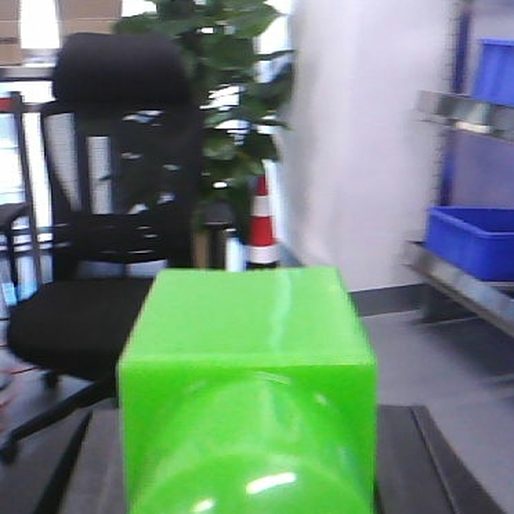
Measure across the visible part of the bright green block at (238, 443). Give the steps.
True size ≈ 3.2 cm
Endpoints: (123, 443), (375, 443)
Size in the image = 375 − 123 = 252 px
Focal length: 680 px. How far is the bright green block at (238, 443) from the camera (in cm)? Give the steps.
Distance from the camera = focal length × true size / size in the image = 680 × 3.2 / 252 = 8.6 cm
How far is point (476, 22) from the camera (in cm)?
227.9
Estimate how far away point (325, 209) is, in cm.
251.3
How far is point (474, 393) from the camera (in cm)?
209.5
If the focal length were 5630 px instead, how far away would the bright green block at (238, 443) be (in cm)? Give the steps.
Distance from the camera = focal length × true size / size in the image = 5630 × 3.2 / 252 = 71.5 cm
